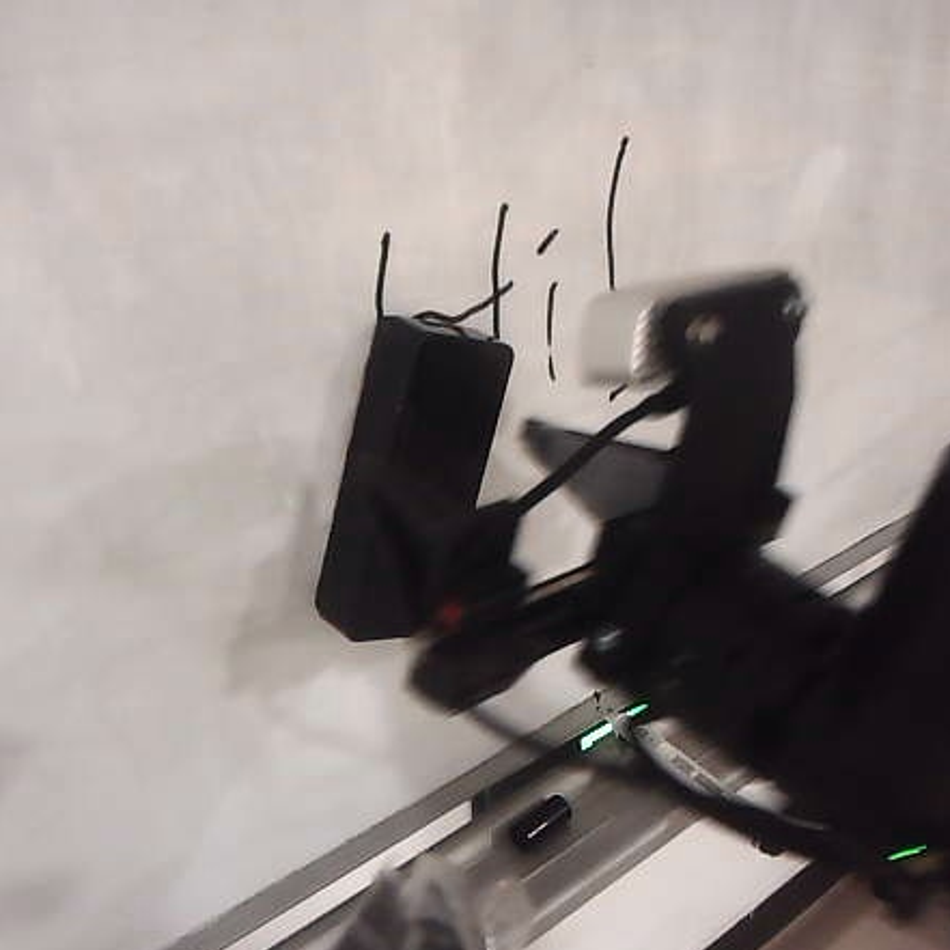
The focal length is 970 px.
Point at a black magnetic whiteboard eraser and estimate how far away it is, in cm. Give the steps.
Pixel: (431, 388)
Opposite edges: (370, 639), (448, 327)
Apparent size = sqrt((448 - 370)^2 + (639 - 327)^2) = 322 px
Real size: about 12.5 cm
Depth = focal length * real size / apparent size = 970 * 12.5 / 322 = 37.7 cm
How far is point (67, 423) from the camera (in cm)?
30.2
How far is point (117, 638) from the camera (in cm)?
34.5
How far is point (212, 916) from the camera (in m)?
0.434
